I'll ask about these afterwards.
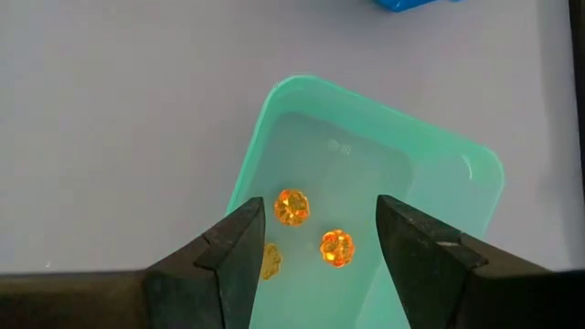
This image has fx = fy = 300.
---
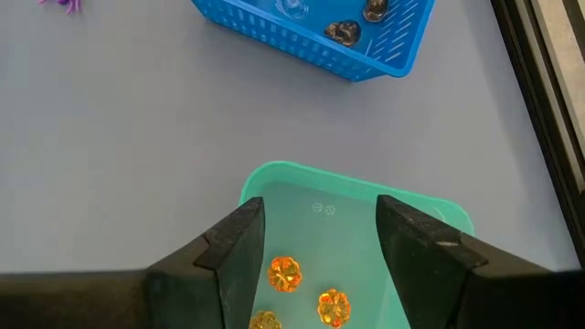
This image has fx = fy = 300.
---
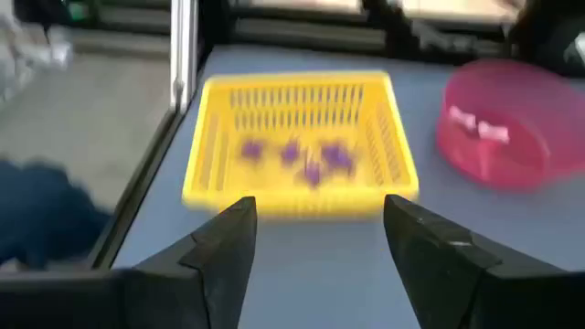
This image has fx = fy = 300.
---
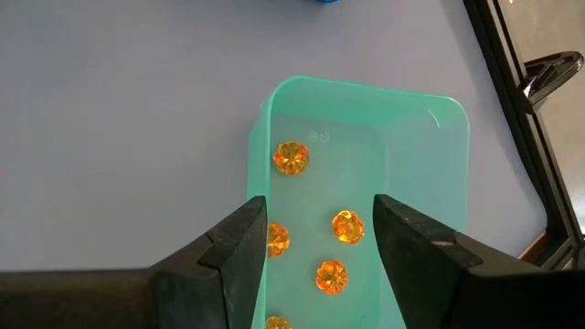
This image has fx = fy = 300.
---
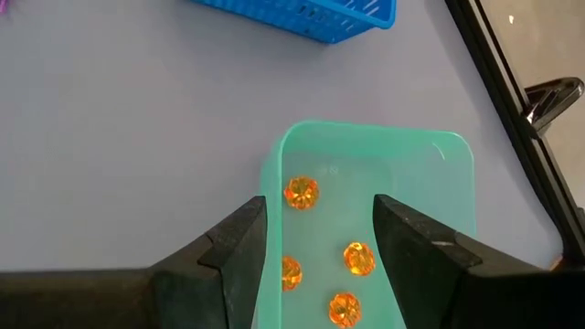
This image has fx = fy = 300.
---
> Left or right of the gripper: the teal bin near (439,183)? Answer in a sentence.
The side of the gripper that the teal bin near (439,183) is on is the right.
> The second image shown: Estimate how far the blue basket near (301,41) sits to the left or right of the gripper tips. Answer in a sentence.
The side-to-side move that centers the gripper on the blue basket near (301,41) is 4 mm left.
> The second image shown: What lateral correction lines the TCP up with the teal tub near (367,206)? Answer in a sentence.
The side-to-side move that centers the gripper on the teal tub near (367,206) is 45 mm right.
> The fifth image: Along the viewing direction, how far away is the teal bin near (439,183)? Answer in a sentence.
The camera's distance to the teal bin near (439,183) comes out to 197 mm.
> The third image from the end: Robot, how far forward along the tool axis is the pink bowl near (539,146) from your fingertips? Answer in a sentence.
Moving straight along its axis, the tool tip reaches the level of the pink bowl near (539,146) after 162 mm.
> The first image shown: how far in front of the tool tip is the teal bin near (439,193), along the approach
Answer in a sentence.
The approach-axis offset between the TCP and the teal bin near (439,193) is 75 mm.
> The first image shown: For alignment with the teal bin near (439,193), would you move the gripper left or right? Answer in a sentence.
The lateral correction needed for the teal bin near (439,193) is to the right.
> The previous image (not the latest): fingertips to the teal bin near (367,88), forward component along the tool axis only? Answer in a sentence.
In the gripper's forward direction, the gap from the tips to the teal bin near (367,88) measures 63 mm.
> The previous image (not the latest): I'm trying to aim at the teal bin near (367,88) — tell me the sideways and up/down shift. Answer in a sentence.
In the wrist camera view, aligning the jaws with the teal bin near (367,88) takes a move of 29 mm right and 38 mm up.
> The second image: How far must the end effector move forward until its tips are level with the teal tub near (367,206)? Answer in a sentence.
The remaining forward travel before the fingers are even with the teal tub near (367,206) is 98 mm.
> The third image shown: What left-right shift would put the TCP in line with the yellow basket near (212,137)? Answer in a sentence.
The arm's lateral step to align the jaws with the yellow basket near (212,137) is 75 mm left.
